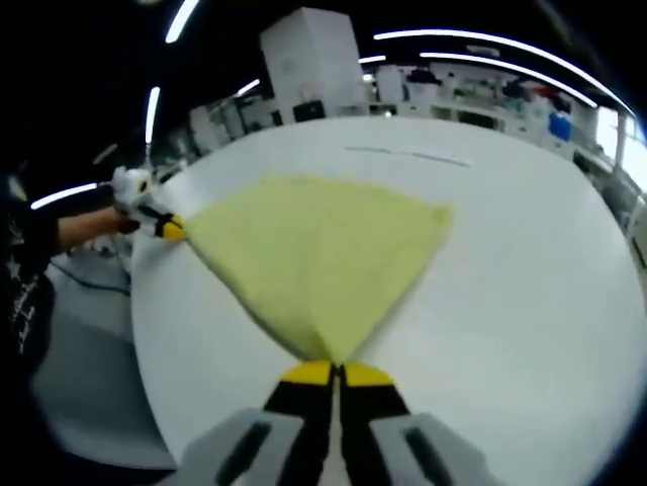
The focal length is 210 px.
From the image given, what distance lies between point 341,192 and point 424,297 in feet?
0.64

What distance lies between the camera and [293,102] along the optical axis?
236.3cm

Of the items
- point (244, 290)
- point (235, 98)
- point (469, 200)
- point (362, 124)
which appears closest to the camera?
point (244, 290)

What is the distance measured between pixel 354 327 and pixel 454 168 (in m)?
0.34

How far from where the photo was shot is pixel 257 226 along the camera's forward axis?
0.867 feet

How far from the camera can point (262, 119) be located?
457.1cm

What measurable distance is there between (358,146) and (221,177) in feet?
1.38

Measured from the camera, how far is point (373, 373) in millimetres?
94

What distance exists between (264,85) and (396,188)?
362.2 centimetres

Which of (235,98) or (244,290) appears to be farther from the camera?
(235,98)

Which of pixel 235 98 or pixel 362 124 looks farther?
pixel 235 98

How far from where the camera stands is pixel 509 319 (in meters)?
0.12

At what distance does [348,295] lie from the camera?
15.0cm

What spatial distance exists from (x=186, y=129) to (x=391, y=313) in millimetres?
6320

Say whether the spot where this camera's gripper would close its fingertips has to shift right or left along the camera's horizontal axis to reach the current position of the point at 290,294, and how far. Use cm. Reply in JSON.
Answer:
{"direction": "left", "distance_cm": 4.4}

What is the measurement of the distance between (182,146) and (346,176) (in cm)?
603.3

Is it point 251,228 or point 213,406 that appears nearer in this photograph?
point 213,406

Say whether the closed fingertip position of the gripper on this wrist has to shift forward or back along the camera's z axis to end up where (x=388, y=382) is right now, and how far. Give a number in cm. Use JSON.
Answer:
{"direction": "back", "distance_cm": 4.3}

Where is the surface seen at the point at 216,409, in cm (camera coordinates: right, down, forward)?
(-8.6, 10.9, 11.2)

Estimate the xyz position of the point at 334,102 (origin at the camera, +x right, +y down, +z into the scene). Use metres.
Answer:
(0.020, -2.106, 2.230)

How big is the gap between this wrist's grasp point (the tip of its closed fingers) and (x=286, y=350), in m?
0.05

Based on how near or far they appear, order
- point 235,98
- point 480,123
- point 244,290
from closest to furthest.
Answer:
point 244,290 < point 480,123 < point 235,98

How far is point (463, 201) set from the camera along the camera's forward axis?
0.23 meters

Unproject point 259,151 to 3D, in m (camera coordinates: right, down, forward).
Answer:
(-0.290, -0.439, 0.724)

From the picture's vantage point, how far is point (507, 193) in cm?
23.2

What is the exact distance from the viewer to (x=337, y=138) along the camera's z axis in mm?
602

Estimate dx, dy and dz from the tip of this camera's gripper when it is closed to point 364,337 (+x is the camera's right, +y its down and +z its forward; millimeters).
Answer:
(9, -6, 4)
